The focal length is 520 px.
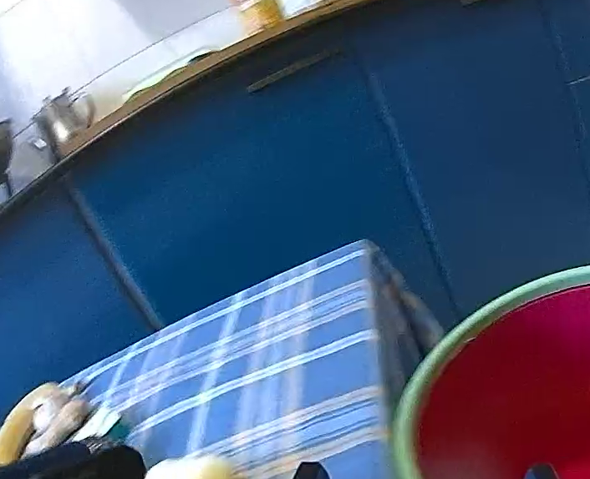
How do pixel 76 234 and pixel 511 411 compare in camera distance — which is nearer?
pixel 511 411

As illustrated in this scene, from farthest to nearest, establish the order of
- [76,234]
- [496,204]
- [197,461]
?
1. [496,204]
2. [76,234]
3. [197,461]

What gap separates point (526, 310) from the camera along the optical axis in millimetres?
352

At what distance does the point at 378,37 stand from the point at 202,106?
0.286 meters

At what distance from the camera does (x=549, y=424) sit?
381 millimetres

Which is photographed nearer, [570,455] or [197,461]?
[197,461]

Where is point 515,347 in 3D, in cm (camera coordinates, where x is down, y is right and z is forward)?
(8.0, 16.6, 35.6)

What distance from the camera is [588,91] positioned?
88.3 cm

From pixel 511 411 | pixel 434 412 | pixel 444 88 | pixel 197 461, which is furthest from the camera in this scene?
pixel 444 88

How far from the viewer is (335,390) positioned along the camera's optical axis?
1.105 feet

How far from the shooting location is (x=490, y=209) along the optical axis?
0.892 metres

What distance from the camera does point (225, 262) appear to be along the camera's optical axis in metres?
0.794

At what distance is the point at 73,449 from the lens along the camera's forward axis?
8.38 inches

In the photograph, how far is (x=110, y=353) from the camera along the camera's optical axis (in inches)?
30.61

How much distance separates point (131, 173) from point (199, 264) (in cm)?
17.6

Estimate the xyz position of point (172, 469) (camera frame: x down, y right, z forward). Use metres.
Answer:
(0.143, -0.086, 0.305)

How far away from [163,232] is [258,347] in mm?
373

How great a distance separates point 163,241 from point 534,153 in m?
0.673

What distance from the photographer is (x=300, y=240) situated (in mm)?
817

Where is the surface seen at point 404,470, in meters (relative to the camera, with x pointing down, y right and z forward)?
(0.126, 0.057, 0.256)

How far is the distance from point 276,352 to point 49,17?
1.101 m

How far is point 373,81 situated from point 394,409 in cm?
59.6
